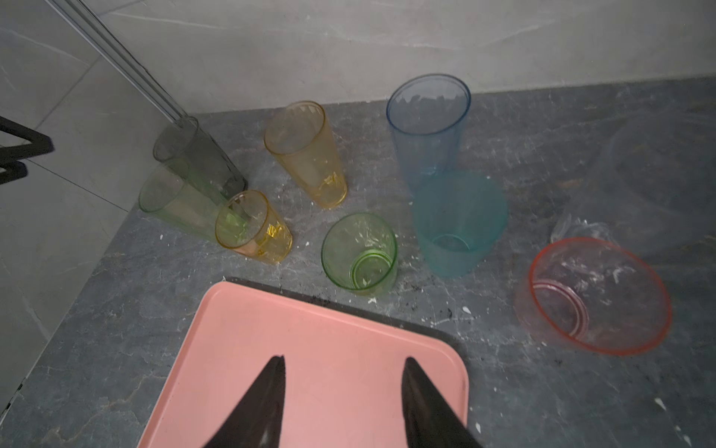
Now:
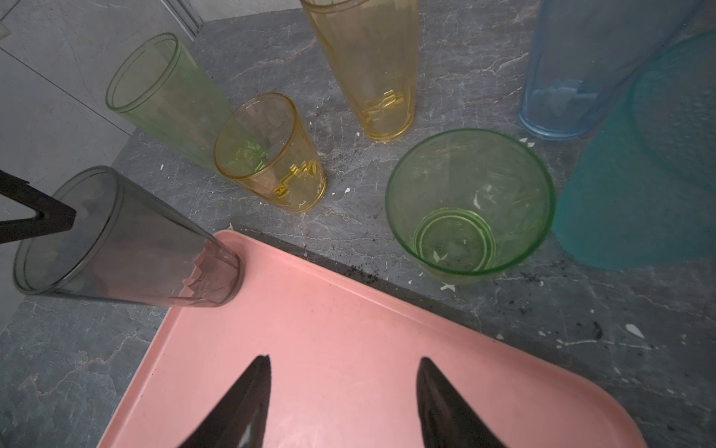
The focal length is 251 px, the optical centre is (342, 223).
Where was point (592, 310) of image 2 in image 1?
[447, 302]
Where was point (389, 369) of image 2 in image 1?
[339, 359]
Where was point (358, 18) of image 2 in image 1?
[299, 158]
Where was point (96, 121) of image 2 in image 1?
[97, 203]
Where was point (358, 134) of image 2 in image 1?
[312, 204]
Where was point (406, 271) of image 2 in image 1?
[347, 294]
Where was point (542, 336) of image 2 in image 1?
[423, 321]
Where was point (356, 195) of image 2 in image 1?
[313, 246]
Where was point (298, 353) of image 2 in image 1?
hidden
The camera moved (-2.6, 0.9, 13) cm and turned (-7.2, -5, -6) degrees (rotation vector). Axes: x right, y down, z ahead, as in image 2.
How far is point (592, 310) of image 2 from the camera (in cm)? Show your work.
Match in image 1: (447, 302)
Lens distortion: small
Without the rotation = (447, 302) rotated by (7.2, 5, 6) degrees = (462, 283)
Parallax in x = 462 - 592 = -130 px
Pixels from centre = 462 - 342 = 120 px
Depth = (focal length · move right - pixels from centre · move ahead) / parallax = (251 · (-2.6) - 120 · 13) / (-130) = (-652.6 - 1560) / (-130) = -2212.6 / (-130) = 17.0 cm
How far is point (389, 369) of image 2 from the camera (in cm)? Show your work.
Match in image 1: (339, 359)
Lens distortion: small, but non-square pixels can throw off triangulation
Estimated depth ≈ 19.7 cm
